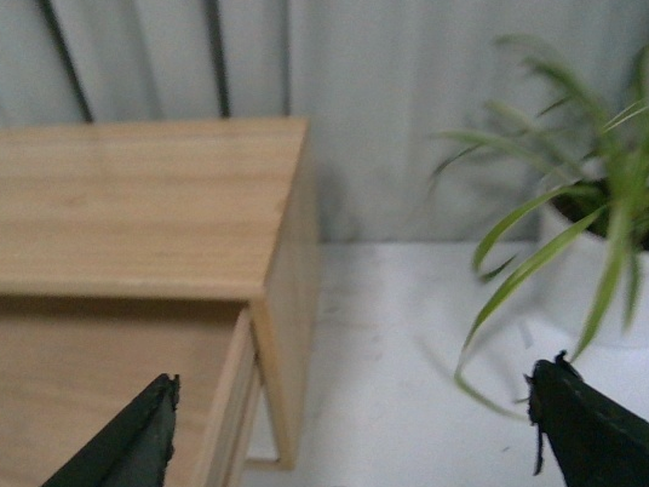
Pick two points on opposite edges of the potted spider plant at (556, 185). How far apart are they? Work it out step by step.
True span ≈ 27.7 cm
Opposite edges: (556, 51), (556, 319)
Span in pixels = 319 - 51 = 268 px
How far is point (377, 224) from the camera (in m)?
0.651
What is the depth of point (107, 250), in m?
0.324
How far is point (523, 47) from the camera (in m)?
0.480
